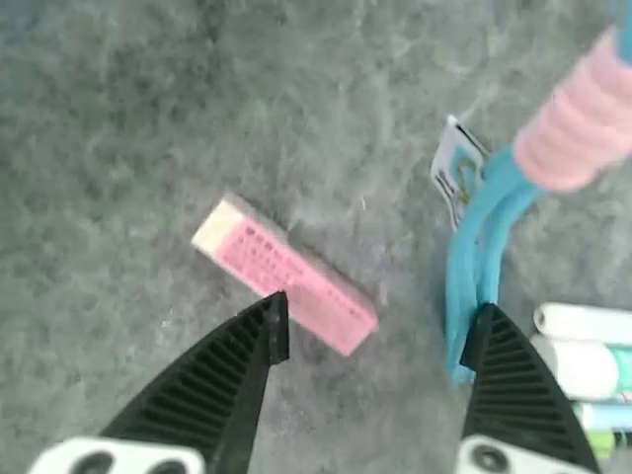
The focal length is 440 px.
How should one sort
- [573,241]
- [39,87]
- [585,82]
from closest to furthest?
[585,82] < [39,87] < [573,241]

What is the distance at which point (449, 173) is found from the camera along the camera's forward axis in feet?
0.44

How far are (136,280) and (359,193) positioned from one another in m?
0.07

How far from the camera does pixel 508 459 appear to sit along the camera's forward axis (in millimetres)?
73

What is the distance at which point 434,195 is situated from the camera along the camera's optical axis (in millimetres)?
143

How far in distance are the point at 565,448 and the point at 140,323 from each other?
0.391ft

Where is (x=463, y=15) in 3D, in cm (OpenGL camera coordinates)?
(4.1, 6.5, -13.1)

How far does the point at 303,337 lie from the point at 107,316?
0.06 m

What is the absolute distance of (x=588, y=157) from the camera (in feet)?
0.26

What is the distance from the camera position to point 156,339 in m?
0.14

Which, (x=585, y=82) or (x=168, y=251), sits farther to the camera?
(x=168, y=251)

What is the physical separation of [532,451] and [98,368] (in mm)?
127

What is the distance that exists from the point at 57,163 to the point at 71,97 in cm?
1.9

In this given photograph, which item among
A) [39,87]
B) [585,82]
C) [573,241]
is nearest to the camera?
[585,82]

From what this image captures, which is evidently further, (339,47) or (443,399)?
(443,399)

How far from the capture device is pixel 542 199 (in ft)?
0.49

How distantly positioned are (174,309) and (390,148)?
8.5 centimetres

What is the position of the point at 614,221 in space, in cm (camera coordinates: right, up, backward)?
(10.0, 0.5, -15.4)

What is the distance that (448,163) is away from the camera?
13.5cm

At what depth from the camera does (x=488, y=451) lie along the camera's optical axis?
0.07 metres

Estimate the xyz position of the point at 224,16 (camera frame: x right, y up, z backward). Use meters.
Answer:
(-0.028, 0.061, -0.124)

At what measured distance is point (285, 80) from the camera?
13.0 cm
